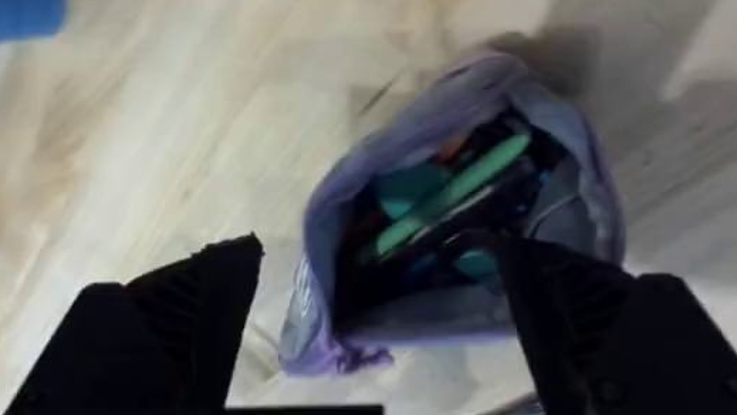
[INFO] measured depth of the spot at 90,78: 37.6 cm.
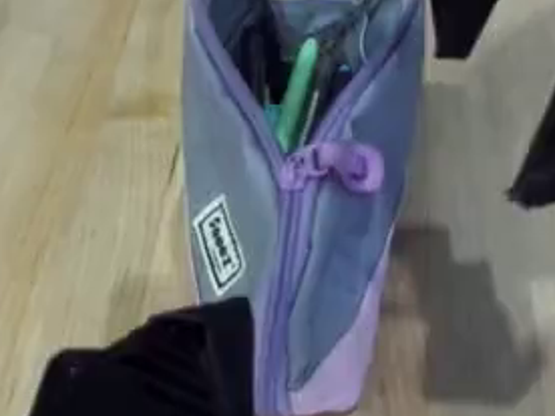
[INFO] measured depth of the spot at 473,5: 27.8 cm.
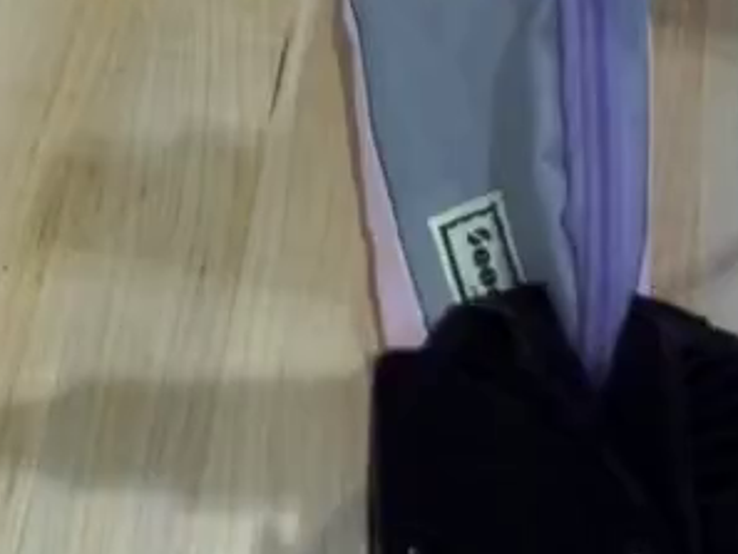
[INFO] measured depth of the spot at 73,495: 25.1 cm.
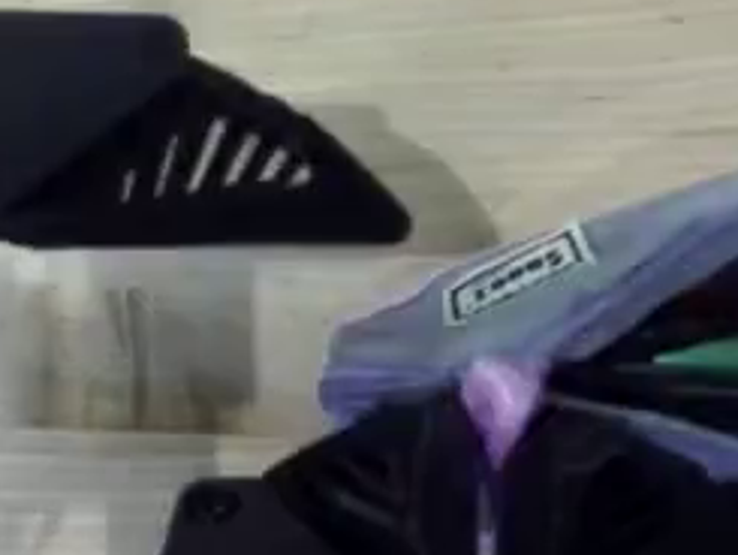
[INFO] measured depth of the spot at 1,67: 22.8 cm.
